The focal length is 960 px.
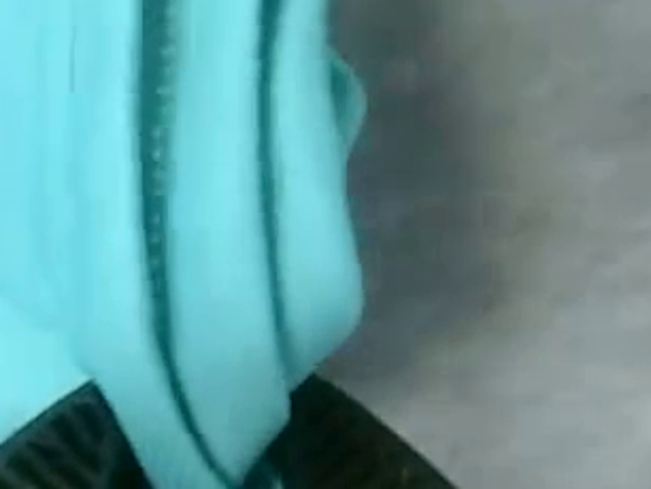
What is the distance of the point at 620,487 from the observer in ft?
0.611

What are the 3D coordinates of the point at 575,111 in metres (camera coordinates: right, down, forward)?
(0.043, -0.023, 0.172)

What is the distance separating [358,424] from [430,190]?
69mm

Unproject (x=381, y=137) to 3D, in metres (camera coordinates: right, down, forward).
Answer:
(0.010, -0.019, 0.175)

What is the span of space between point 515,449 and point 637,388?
0.082ft

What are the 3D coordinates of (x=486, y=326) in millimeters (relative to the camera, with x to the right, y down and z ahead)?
(30, 15, 181)

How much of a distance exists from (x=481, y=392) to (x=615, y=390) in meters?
0.024

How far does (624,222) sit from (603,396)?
0.108 feet

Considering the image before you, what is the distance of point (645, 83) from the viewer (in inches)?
6.71

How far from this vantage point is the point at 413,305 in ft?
0.594

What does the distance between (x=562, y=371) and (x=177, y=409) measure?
91mm

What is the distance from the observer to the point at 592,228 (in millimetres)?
176

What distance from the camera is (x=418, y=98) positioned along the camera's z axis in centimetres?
17.3

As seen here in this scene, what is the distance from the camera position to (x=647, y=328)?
0.179 m

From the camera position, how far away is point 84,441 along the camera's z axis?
0.356 ft

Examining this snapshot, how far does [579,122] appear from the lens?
172 mm

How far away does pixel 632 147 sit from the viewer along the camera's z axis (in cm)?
17.3

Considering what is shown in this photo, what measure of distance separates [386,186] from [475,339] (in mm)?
33

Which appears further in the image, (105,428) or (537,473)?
(537,473)
